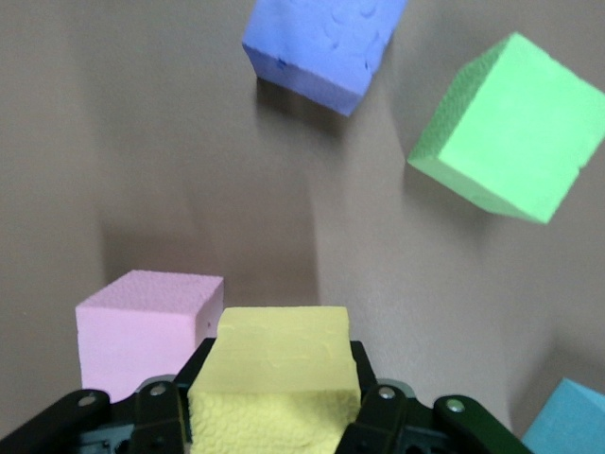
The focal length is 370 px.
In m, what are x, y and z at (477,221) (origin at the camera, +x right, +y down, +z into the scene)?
(0.108, -0.006, 0.228)

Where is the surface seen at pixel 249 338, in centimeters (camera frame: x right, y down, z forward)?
(-2.3, 4.4, 15.1)

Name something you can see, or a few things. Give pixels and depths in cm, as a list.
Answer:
- yellow block [277, 383]: 12.1 cm
- pale pink block [147, 331]: 18.0 cm

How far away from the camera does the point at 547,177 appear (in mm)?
164

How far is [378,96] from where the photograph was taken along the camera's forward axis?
216 millimetres

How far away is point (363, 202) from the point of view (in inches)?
8.93

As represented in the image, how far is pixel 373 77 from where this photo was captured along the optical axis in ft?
0.702

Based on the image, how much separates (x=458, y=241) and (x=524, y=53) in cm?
11.2

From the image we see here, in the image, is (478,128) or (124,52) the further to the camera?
(124,52)

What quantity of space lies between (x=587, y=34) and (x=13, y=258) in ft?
1.230

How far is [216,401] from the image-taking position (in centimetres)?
11.7

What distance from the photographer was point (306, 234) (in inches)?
9.08

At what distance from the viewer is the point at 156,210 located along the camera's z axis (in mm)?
229

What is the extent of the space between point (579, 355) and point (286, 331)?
0.215 metres

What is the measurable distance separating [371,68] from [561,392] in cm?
24.6

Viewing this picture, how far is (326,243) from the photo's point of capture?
23.2 cm

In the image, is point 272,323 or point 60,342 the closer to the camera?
point 272,323

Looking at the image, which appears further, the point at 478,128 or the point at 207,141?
the point at 207,141
